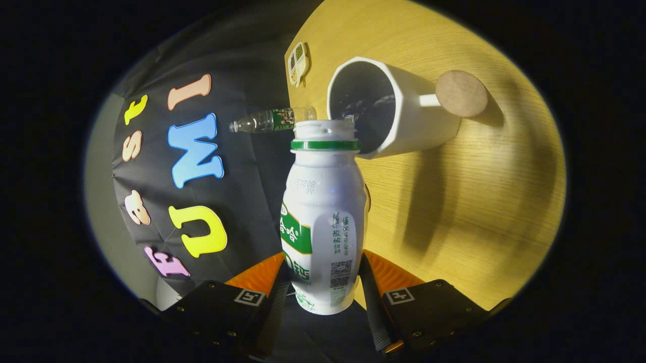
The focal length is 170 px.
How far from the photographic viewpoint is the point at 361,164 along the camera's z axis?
29.6cm

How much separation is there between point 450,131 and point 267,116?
362 mm

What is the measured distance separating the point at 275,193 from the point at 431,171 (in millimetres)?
656

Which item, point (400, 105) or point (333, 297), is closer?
point (400, 105)

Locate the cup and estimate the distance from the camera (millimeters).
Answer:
[399, 115], 67 millimeters

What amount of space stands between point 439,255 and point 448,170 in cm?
13.9

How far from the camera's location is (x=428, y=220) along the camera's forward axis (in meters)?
0.189

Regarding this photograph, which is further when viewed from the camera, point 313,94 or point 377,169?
point 313,94

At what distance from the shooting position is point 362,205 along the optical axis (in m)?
0.092

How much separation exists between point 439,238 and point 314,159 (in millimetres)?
204

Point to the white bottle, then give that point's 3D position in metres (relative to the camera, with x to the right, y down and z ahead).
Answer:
[323, 212], at (-0.003, 0.014, 0.082)

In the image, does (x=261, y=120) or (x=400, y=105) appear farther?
(x=261, y=120)

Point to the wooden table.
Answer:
(479, 212)

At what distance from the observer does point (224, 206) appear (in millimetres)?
642

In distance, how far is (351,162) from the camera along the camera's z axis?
88 mm

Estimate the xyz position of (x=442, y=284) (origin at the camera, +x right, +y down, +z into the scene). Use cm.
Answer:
(6.7, 6.5, 6.2)

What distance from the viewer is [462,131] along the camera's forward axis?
112 mm

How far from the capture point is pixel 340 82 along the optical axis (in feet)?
0.345

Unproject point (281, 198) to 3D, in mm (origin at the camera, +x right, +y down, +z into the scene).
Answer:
(-210, 55, 725)

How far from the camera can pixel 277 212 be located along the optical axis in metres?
0.725
